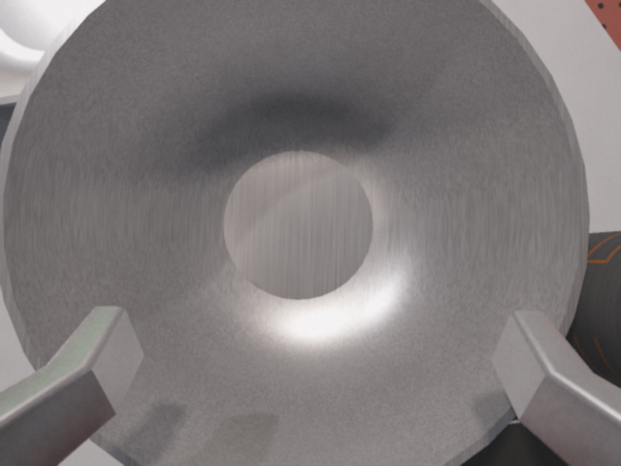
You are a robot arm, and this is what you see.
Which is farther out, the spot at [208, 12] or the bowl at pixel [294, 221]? bowl at pixel [294, 221]
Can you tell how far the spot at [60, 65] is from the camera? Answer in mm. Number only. 117
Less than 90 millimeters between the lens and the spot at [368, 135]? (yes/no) no
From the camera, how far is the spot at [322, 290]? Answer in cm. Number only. 18.2
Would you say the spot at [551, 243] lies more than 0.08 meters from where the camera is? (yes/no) yes
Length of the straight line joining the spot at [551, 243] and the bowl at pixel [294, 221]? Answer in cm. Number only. 10.8
